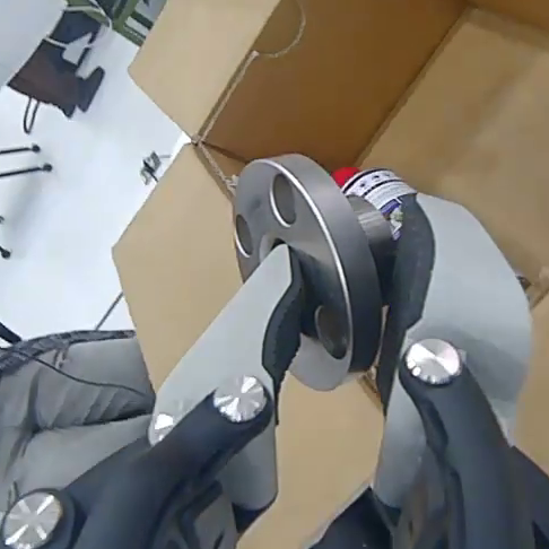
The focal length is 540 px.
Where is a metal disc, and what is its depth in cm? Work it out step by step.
Position in the image: (287, 202)
Edges: (254, 162), (367, 369)
Size in the image = √((367 − 254)² + (369 − 162)²) = 236 px
Physical size ≈ 5.7 cm
Depth = focal length × physical size ÷ size in the image = 540 × 5.7 ÷ 236 = 13.0 cm
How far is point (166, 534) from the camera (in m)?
0.070
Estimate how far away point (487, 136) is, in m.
0.429
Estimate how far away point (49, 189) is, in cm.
292.6
